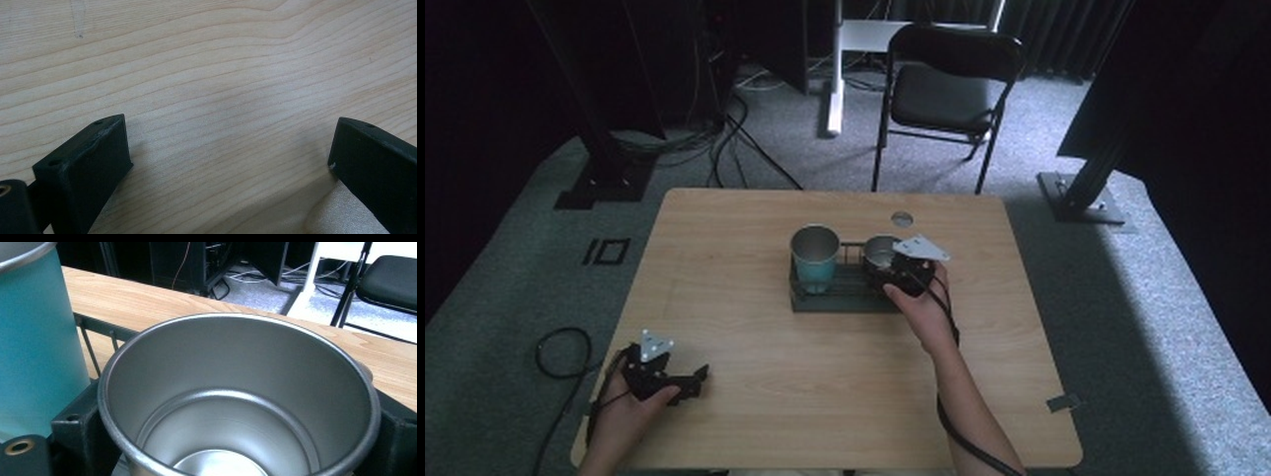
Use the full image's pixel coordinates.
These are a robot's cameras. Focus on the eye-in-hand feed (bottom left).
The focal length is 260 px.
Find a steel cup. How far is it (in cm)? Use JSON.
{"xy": [238, 412], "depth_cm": 13.0}
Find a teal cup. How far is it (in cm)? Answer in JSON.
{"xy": [2, 345], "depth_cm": 9.9}
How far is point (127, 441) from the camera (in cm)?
5.8
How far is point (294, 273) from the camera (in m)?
1.870
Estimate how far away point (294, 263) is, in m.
1.883
